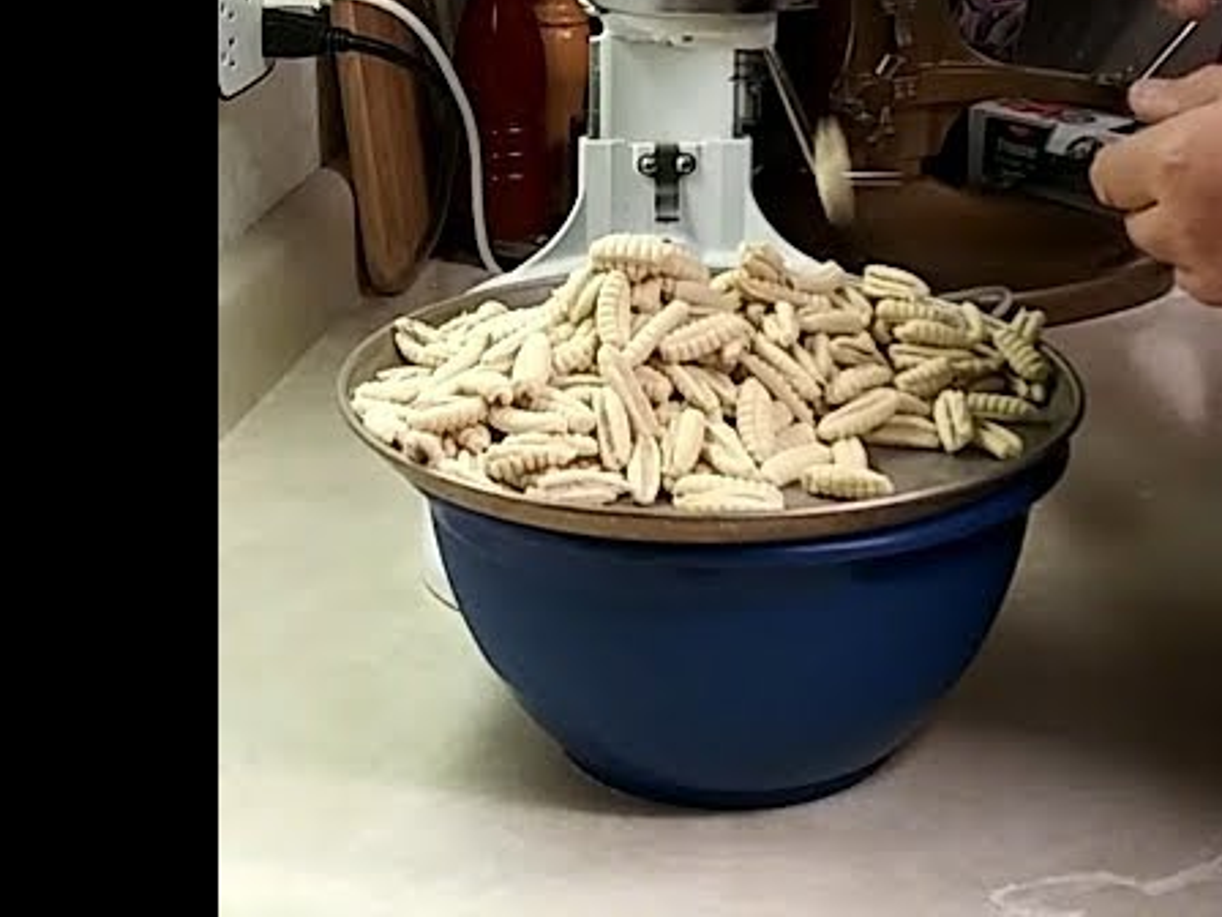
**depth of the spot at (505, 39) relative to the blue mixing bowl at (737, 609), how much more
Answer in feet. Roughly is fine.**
By about 2 feet.

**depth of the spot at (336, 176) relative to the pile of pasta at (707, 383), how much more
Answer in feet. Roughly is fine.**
By about 2 feet.

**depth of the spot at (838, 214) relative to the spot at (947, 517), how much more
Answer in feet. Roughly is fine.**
By about 2 feet.

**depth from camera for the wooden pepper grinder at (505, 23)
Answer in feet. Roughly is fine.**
It's about 7 feet away.

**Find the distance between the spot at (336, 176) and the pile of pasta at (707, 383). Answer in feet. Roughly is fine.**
Just about 2 feet.

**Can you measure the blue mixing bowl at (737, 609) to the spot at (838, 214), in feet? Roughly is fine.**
Close to 2 feet.

